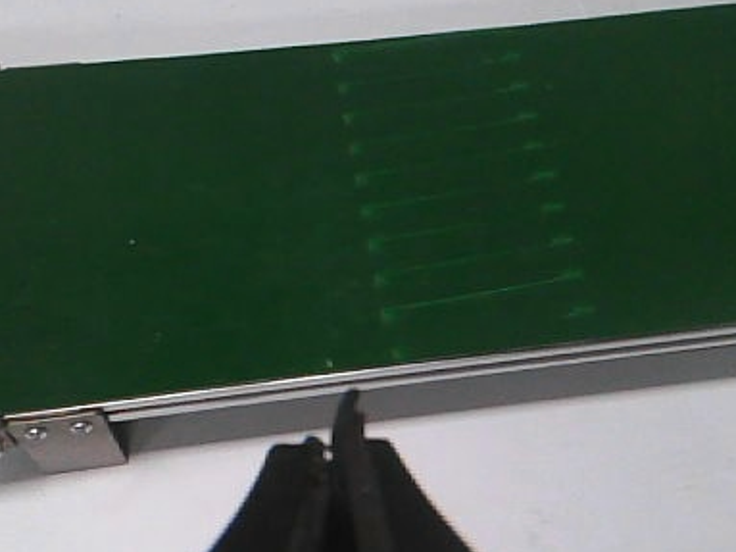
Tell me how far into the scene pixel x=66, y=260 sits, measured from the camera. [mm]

The depth is 352 mm.

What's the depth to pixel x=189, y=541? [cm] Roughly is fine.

Approximately 38 cm.

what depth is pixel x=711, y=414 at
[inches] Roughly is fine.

It's about 17 in away.

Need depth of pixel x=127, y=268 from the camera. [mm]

Estimated at 353 mm.

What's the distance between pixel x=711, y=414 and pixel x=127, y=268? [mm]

Somewhere around 260 mm.

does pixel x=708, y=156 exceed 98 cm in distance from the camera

no

